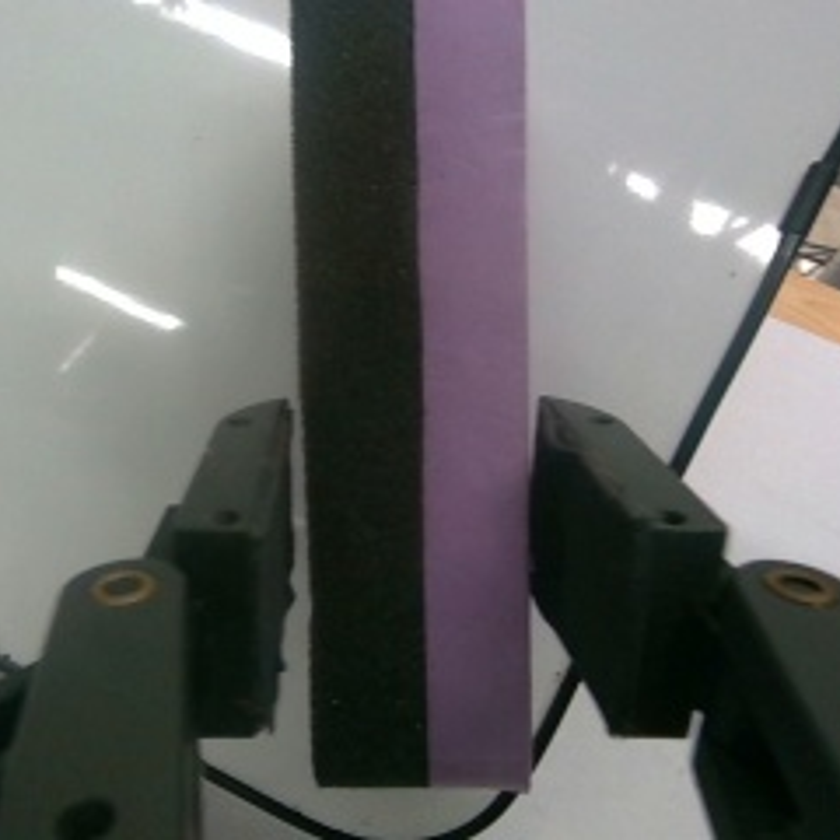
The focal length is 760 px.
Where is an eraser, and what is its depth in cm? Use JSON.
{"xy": [411, 351], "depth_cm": 8.6}
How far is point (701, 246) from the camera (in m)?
0.130
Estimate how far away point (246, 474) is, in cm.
8.1
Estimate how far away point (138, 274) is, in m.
0.145
